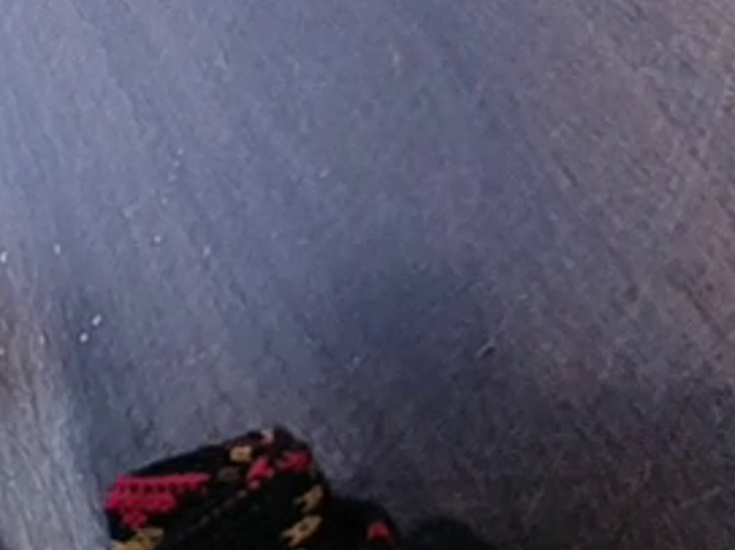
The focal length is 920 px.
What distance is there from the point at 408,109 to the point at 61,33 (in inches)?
4.98

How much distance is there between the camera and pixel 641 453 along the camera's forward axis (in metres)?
0.089

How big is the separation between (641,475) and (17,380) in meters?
0.152

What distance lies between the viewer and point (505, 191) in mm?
107

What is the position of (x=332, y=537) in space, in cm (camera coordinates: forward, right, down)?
(8.9, -0.3, 2.6)

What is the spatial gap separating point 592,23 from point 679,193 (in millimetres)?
23

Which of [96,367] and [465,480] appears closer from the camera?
[465,480]

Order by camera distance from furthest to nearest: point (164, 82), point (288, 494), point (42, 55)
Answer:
point (42, 55) → point (164, 82) → point (288, 494)

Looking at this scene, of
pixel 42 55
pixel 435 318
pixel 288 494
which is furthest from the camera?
pixel 42 55

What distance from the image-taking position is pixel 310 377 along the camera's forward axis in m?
0.126

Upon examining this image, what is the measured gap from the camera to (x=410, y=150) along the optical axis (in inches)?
4.69

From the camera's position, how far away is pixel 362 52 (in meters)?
0.130

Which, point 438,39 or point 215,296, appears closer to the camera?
point 438,39

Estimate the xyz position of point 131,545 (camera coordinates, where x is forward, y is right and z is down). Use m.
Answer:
(0.091, -0.024, 0.028)

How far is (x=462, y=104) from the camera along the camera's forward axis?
0.114 metres

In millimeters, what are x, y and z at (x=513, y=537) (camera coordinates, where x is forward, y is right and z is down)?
(98, 17, 28)

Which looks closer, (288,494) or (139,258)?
(288,494)

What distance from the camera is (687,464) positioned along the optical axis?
0.085 meters

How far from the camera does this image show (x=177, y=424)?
148 millimetres

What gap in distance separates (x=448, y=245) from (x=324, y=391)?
2.7 cm

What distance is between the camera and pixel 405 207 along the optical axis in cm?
11.8

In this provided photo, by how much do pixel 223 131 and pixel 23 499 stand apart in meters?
0.095

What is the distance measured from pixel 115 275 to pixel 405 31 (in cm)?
7.9
